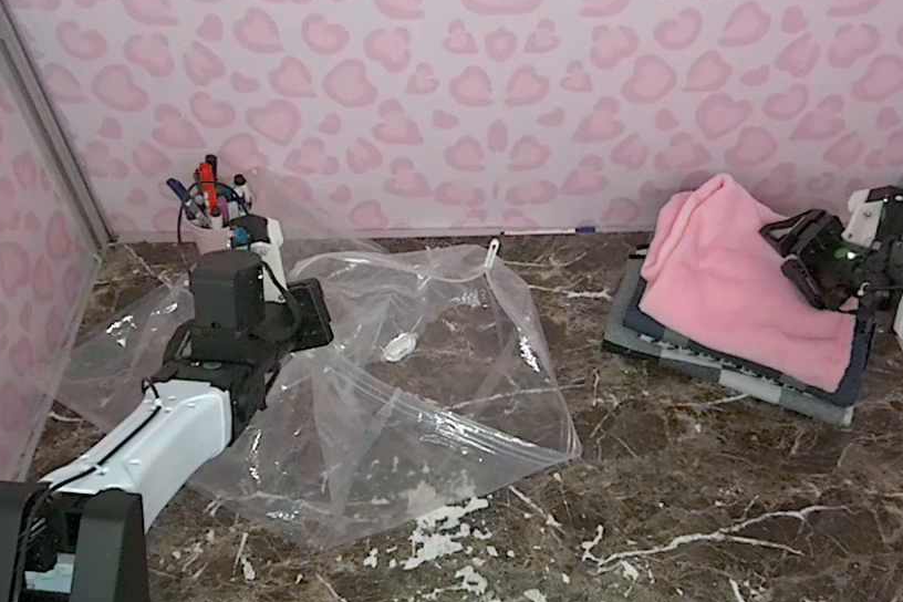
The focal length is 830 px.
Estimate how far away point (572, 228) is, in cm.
124.6
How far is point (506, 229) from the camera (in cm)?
125.4
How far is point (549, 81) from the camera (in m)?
1.083
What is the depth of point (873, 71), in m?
1.072
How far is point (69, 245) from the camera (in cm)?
120.5
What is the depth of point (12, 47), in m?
0.999
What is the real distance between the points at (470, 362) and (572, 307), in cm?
16.9
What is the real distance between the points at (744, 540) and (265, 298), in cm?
59.4
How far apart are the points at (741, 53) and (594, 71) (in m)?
0.186
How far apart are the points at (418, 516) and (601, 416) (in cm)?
26.2
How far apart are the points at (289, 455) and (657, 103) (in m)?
0.659
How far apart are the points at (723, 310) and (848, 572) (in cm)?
32.1
